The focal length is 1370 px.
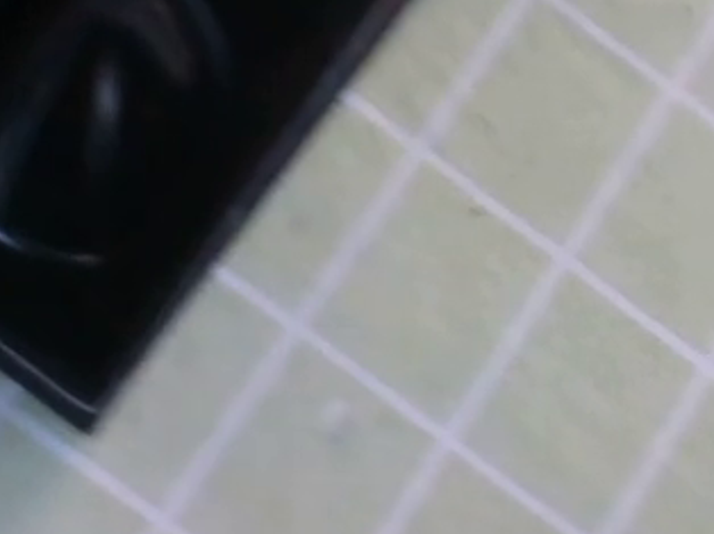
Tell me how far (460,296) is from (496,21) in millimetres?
64

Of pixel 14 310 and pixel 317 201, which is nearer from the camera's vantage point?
pixel 14 310

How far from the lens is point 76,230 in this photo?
246 millimetres

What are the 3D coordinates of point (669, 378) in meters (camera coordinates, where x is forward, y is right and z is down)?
(0.306, 0.069, 0.025)

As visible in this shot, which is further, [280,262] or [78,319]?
[280,262]

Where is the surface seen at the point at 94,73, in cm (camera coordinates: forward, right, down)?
(24.7, -4.7, -3.5)

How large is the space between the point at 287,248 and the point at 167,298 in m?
0.05

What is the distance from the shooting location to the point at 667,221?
1.018 feet

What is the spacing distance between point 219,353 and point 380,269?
0.04m

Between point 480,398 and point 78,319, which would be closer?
point 78,319

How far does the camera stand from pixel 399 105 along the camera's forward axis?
303 millimetres

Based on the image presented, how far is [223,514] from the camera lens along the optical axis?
287 mm

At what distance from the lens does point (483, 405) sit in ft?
0.98

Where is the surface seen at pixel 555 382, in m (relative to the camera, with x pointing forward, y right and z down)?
(0.302, 0.043, 0.025)

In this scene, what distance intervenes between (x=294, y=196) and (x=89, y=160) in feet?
0.20

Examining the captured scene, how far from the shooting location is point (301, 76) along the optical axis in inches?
10.12

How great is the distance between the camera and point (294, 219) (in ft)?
0.97

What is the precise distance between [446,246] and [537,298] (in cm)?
2.3

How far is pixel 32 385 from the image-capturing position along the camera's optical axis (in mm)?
247

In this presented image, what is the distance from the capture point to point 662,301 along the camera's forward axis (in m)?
0.31

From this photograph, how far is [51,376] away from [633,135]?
0.14 meters
